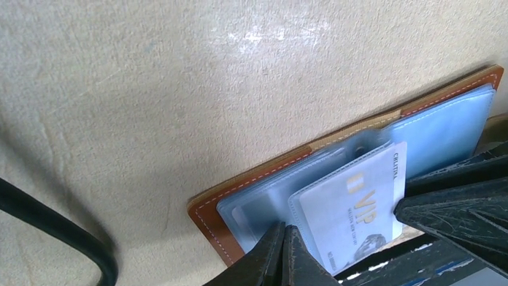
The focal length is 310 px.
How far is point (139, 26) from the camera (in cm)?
8.2
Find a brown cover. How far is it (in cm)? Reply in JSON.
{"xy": [204, 216], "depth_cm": 13.2}
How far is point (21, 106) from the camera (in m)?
0.082
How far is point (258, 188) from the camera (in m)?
0.131
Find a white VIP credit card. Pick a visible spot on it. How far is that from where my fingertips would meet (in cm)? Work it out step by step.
Where the fingertips would meet: at (284, 230), depth ≈ 14.8 cm
White VIP credit card: at (349, 201), depth ≈ 15.3 cm
Forward = object depth - fingertip depth = 15.3 - 14.8 = 0.5 cm
Right of the fingertips ≈ 3.1 cm
Down from the fingertips ≈ -1.3 cm
Straight-line distance = √(forward² + right² + down²) = √(0.5² + 3.1² + (-1.3)²) = 3.4 cm
